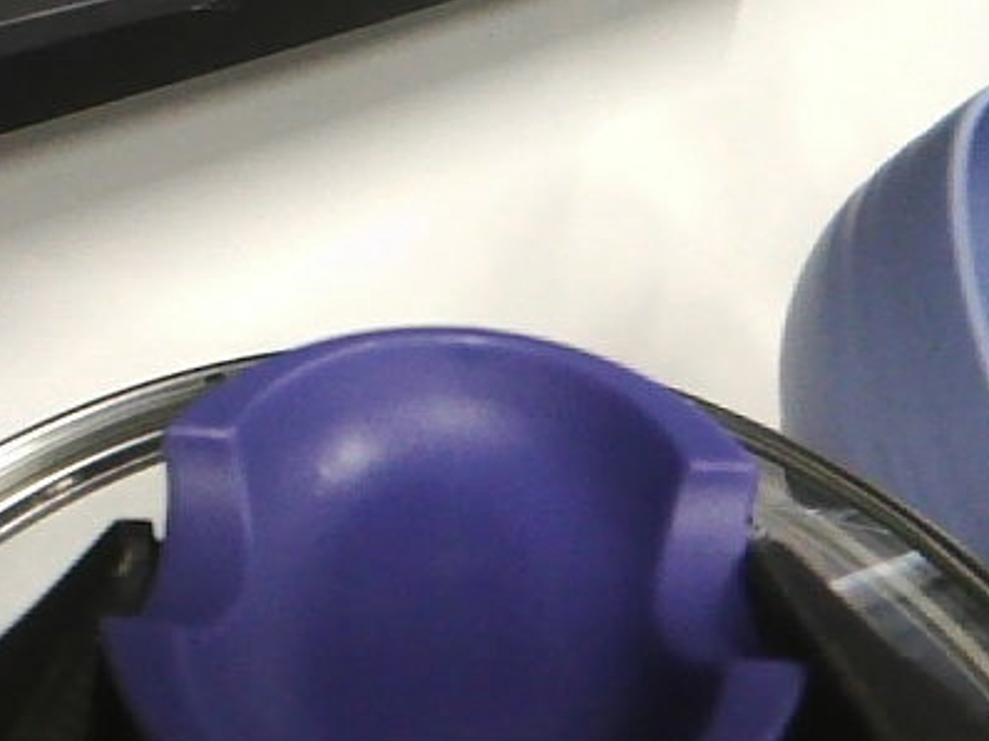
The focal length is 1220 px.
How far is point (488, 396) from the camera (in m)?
0.126
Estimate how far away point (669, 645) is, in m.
0.104
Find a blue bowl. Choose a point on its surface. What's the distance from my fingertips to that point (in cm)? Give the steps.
Where the fingertips would meet: pixel (447, 617), depth ~ 11.6 cm
Blue bowl: pixel (441, 647), depth ~ 10.9 cm
Ahead = object depth - fingertip depth = 10.9 - 11.6 = -0.7 cm
Right of the fingertips ~ -0.1 cm
Down from the fingertips ~ 0.1 cm
Total distance = sqrt(ahead**2 + right**2 + down**2) = sqrt((-0.7)**2 + (-0.1)**2 + 0.1**2) = 0.7 cm
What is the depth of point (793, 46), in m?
0.552
